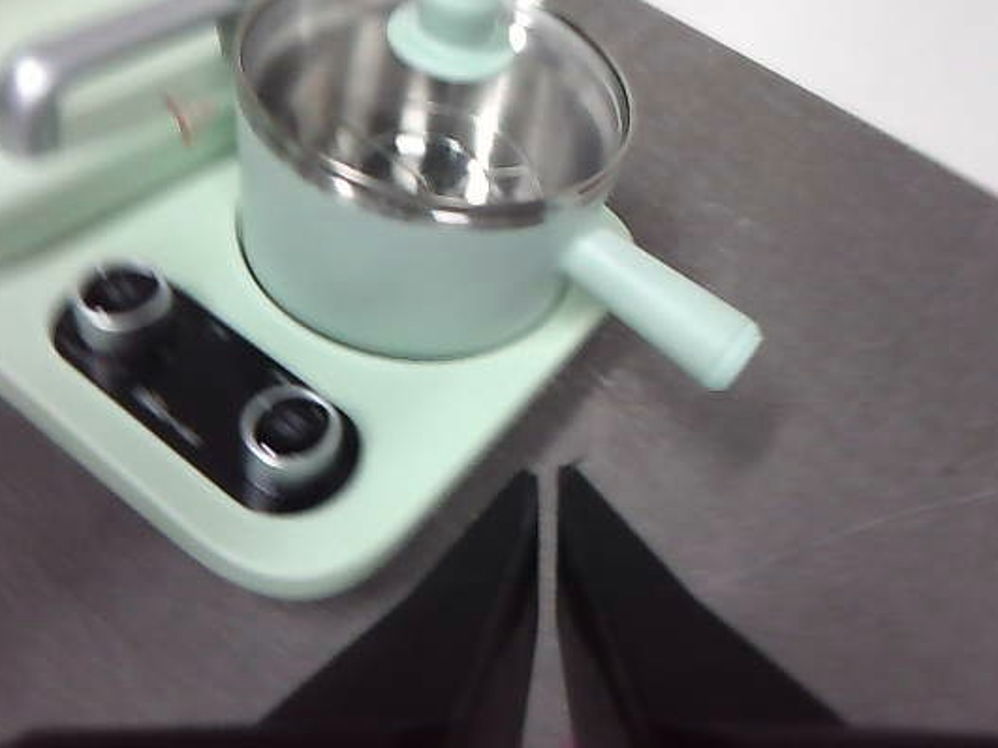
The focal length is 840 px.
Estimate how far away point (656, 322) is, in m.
0.326
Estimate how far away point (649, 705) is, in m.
0.068
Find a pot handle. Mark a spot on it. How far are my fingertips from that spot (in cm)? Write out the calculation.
Where the fingertips would meet: pixel (549, 497), depth ≈ 12.3 cm
Pot handle: pixel (664, 311), depth ≈ 32.4 cm
Forward = object depth - fingertip depth = 32.4 - 12.3 = 20.1 cm
Right of the fingertips ≈ 4.5 cm
Down from the fingertips ≈ -2.3 cm
Total distance = sqrt(forward^2 + right^2 + down^2) = sqrt(20.1^2 + 4.5^2 + (-2.3)^2) = 20.7 cm
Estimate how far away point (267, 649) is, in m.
0.318
